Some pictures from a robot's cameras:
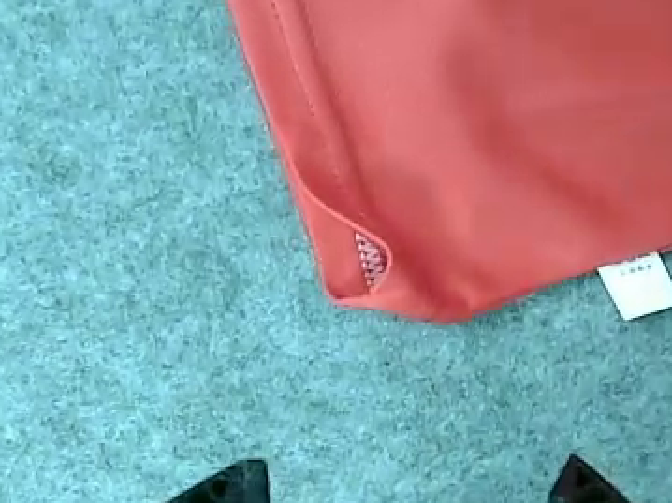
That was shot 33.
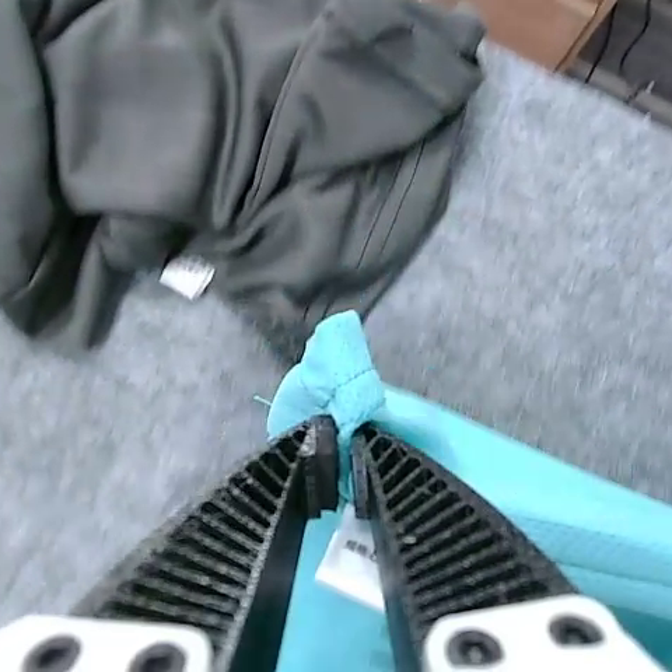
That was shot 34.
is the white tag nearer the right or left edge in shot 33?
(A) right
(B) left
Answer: (A)
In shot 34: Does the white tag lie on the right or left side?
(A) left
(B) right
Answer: (A)
